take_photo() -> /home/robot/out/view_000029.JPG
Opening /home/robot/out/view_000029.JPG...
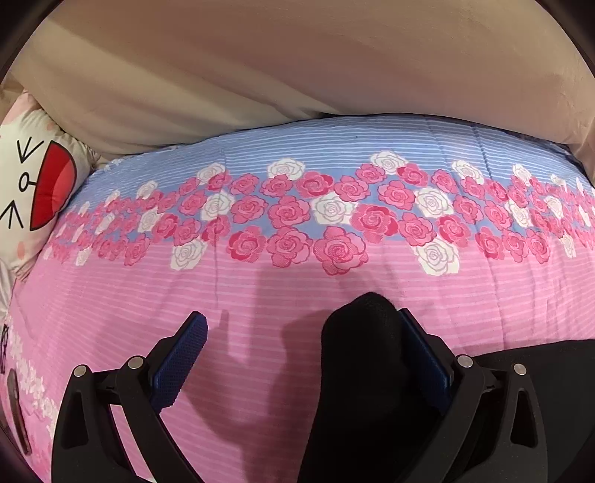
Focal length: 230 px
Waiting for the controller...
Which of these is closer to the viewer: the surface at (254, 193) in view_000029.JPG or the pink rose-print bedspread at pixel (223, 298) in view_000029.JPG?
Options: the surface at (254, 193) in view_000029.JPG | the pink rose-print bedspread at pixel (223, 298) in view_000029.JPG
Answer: the pink rose-print bedspread at pixel (223, 298) in view_000029.JPG
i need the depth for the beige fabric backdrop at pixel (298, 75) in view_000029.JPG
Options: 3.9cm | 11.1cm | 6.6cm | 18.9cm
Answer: 18.9cm
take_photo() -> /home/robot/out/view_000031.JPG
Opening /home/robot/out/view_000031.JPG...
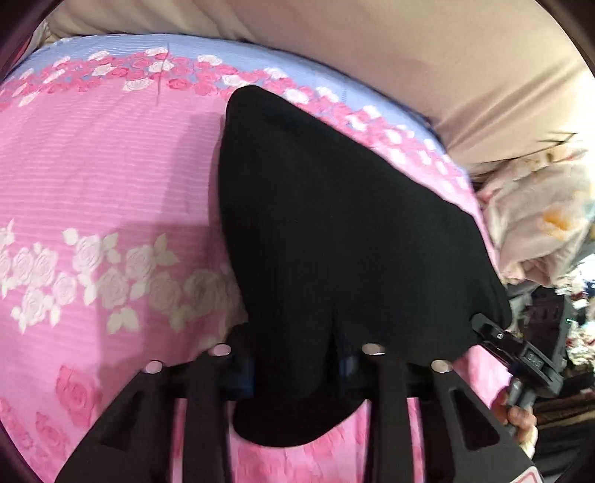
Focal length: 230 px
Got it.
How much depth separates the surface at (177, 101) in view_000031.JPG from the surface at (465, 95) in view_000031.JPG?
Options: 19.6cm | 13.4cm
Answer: 13.4cm
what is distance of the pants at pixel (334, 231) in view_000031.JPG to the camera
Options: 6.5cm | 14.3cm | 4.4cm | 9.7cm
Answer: 14.3cm
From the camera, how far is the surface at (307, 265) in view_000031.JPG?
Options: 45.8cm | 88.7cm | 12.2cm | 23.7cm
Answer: 12.2cm
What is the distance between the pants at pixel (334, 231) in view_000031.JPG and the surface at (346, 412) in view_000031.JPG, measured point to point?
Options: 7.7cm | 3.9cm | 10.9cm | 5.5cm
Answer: 10.9cm
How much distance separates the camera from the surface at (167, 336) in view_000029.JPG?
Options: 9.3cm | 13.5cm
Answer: 13.5cm
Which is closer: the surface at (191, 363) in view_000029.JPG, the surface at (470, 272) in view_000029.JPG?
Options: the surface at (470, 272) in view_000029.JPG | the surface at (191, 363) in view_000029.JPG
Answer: the surface at (191, 363) in view_000029.JPG
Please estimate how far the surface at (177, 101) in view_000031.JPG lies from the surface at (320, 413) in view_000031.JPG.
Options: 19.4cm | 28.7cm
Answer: 28.7cm
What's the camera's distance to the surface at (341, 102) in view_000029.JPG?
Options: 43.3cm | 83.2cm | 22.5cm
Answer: 22.5cm
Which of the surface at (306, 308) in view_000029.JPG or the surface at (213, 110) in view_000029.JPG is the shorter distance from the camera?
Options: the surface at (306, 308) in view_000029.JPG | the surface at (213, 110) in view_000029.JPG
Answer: the surface at (306, 308) in view_000029.JPG
